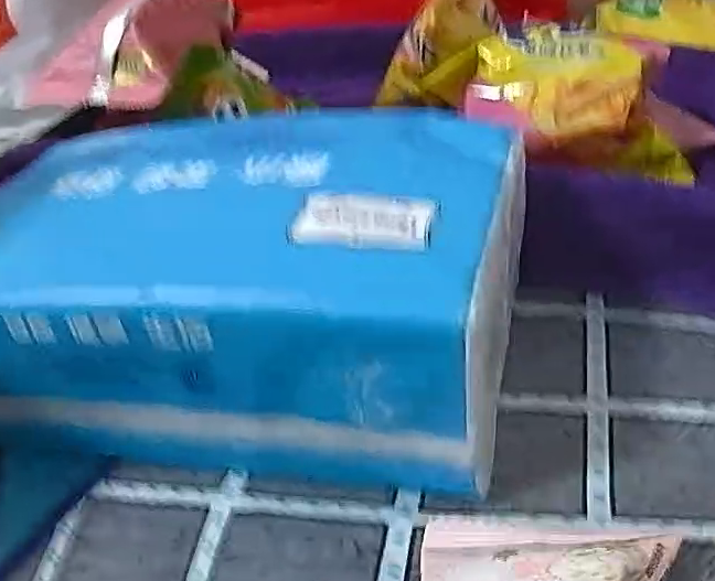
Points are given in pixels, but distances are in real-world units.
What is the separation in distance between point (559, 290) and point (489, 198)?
0.247 ft

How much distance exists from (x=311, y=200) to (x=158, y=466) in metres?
0.077

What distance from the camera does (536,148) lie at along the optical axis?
8.60 inches

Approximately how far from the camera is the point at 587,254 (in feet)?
0.632

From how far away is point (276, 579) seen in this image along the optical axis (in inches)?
5.24

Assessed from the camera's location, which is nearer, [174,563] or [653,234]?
[174,563]

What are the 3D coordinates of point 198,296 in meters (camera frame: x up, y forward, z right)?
(0.000, 0.125, -0.030)

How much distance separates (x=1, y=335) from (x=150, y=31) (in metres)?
0.143

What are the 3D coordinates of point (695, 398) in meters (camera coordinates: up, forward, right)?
(-0.025, 0.158, 0.086)

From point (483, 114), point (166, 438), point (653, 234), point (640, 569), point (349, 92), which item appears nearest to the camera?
point (640, 569)

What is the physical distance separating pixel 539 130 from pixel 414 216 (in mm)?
105

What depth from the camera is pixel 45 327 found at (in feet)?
0.455

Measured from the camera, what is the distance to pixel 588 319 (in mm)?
189

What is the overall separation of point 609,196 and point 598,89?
5.2cm

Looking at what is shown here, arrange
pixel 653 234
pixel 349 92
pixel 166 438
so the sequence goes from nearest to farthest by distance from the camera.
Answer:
pixel 166 438 → pixel 653 234 → pixel 349 92

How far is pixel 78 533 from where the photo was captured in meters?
0.152

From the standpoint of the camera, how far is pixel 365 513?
142mm

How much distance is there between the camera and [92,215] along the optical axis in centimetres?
15.5

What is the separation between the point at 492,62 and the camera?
0.770 feet

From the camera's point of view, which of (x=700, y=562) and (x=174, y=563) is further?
(x=174, y=563)

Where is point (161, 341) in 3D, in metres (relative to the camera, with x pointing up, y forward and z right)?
(-0.008, 0.131, -0.039)

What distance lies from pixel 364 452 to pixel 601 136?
139 mm

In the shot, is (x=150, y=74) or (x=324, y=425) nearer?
(x=324, y=425)
